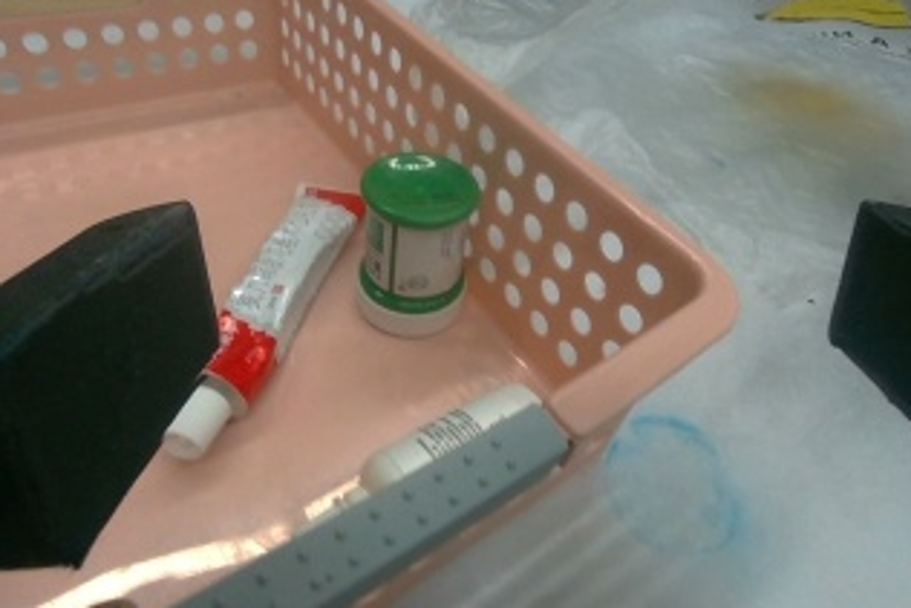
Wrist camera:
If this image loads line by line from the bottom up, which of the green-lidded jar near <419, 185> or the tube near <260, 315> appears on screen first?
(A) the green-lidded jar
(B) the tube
(B) the tube

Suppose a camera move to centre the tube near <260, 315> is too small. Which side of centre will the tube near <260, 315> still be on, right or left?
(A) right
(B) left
(B) left

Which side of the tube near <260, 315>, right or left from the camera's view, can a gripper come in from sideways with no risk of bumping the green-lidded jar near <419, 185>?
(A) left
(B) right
(A) left

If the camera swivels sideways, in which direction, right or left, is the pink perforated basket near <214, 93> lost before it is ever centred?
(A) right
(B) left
(A) right

